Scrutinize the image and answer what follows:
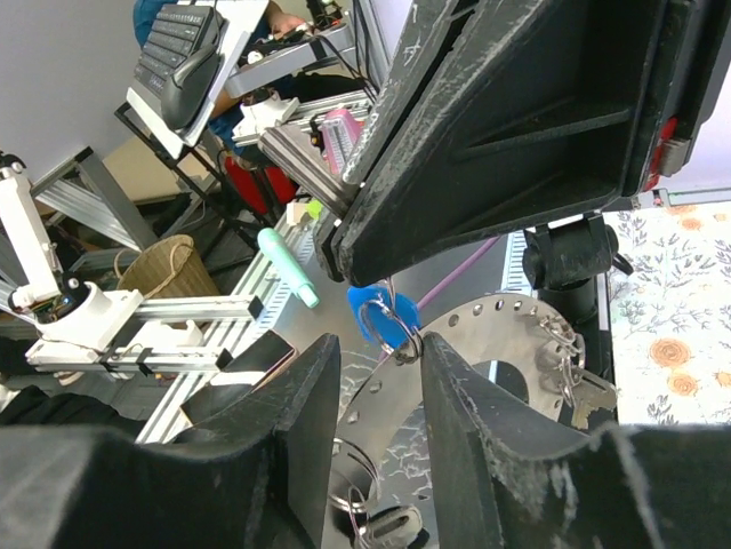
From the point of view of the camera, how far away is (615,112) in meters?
0.117

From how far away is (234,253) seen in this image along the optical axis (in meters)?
2.648

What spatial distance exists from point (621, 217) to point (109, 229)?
224.0cm

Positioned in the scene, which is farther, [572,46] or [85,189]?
[85,189]

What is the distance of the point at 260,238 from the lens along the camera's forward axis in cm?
88.5

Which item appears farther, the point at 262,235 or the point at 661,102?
the point at 262,235

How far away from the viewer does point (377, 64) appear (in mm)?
746

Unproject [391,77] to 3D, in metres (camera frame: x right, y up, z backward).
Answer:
(0.006, 0.047, -0.117)

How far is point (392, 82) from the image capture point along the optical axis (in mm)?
116

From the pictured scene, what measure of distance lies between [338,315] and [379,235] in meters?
0.622

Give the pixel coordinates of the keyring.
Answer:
(488, 337)

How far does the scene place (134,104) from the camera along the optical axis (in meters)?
0.807

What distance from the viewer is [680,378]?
0.483 m

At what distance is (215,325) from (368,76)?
0.460m

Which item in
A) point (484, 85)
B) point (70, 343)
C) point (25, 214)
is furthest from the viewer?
point (70, 343)

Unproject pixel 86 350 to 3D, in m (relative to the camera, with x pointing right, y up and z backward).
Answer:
(-0.456, -0.124, -0.818)

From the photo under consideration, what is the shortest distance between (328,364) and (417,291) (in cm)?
59.7

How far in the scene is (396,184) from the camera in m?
0.106
